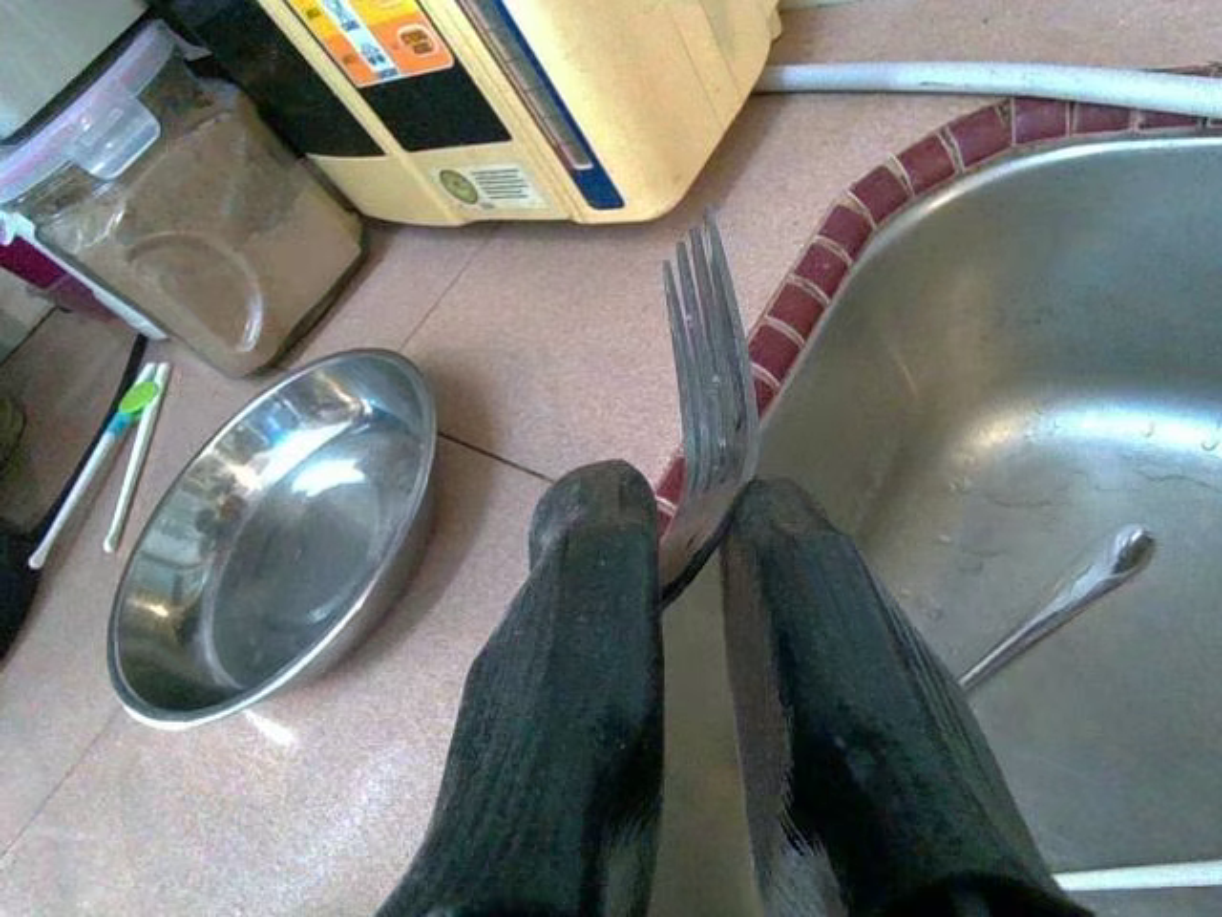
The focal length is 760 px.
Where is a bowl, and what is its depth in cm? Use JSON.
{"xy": [281, 543], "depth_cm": 33.5}
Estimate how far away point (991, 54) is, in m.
0.287
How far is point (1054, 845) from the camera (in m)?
0.281
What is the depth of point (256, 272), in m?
0.390
